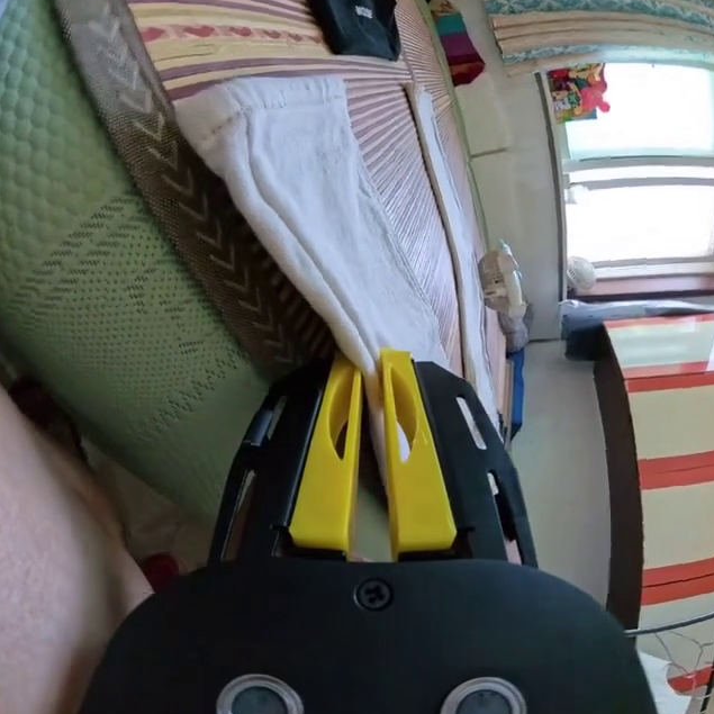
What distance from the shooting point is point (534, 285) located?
2.025 metres

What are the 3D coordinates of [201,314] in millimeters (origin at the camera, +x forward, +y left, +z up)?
(140, 74, 20)

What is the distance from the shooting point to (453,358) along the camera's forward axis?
576 millimetres

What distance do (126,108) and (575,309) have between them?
7.550 feet

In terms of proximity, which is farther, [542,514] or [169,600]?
[542,514]

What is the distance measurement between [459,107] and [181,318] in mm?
1907

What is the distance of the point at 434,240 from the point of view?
0.489m

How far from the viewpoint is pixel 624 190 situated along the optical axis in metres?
1.546

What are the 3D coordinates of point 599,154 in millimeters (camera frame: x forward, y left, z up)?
(1431, -1574, 1309)

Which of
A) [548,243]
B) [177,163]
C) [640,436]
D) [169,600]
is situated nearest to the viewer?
[169,600]

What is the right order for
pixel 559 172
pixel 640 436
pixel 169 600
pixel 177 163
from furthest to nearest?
pixel 559 172 → pixel 640 436 → pixel 177 163 → pixel 169 600

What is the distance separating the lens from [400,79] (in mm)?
458

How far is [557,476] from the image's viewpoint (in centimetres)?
170.5

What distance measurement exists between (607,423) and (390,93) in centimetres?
211.9

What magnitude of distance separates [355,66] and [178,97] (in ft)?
0.977

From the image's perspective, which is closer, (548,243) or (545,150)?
(545,150)

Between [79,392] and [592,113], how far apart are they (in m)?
2.346

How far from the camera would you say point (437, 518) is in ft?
0.215

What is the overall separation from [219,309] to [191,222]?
0.141 ft

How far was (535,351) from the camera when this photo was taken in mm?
2354

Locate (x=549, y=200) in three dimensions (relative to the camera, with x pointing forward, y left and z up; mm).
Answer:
(1575, -1166, 946)

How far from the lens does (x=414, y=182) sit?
432 millimetres
